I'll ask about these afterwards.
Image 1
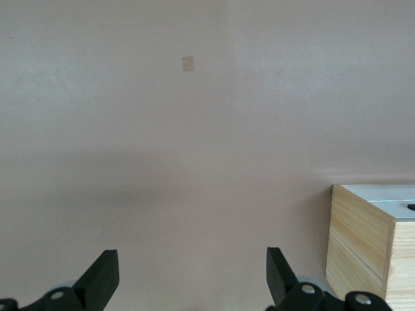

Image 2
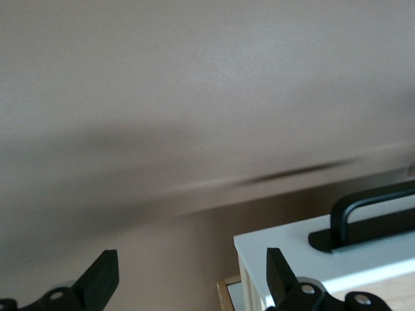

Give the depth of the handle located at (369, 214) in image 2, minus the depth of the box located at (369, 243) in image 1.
-232 millimeters.
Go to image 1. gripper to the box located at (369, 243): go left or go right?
Right.
